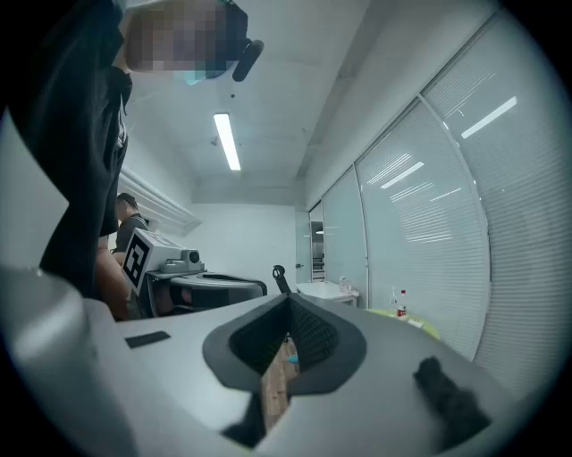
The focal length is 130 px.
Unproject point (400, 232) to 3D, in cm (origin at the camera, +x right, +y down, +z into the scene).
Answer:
(97.7, 4.4, 96.6)

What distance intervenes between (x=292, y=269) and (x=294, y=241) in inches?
27.17

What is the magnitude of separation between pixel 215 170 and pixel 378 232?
12.209 ft

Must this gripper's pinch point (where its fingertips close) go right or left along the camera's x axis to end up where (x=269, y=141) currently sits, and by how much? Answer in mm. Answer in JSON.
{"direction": "left", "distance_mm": 371}

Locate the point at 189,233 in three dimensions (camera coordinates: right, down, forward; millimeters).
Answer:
(-2519, 152, 3004)

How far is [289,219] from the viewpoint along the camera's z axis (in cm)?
347.7

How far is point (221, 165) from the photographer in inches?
116.99

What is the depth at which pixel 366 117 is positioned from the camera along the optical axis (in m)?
1.206

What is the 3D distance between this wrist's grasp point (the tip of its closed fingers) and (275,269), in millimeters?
1688

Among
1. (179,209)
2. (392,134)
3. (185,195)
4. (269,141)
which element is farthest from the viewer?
(185,195)

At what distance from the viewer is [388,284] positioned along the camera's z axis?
41.39 inches

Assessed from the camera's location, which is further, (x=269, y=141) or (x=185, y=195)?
(x=185, y=195)

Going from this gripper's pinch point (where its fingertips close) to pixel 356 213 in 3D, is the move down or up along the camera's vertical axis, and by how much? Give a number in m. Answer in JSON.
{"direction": "up", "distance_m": 0.228}

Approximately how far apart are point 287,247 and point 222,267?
1.647 m

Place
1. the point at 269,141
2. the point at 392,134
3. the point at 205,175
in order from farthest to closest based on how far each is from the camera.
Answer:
the point at 205,175 > the point at 269,141 > the point at 392,134

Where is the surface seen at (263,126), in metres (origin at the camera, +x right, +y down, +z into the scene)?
(-0.450, -1.835, 2.076)

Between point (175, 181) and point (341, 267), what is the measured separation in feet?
12.491

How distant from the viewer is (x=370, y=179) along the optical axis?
133.5 cm

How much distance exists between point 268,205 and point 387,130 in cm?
293.4

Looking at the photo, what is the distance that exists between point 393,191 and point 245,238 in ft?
9.944

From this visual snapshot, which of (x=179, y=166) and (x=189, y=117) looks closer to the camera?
(x=189, y=117)

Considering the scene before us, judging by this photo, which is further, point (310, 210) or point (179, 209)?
point (310, 210)

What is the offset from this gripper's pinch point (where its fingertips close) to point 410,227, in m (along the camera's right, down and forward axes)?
(1.000, -0.056, 0.761)

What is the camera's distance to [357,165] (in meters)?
1.530

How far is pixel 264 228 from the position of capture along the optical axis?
3329 mm

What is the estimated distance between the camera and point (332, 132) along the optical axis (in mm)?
2058

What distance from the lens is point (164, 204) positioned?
1.951 m
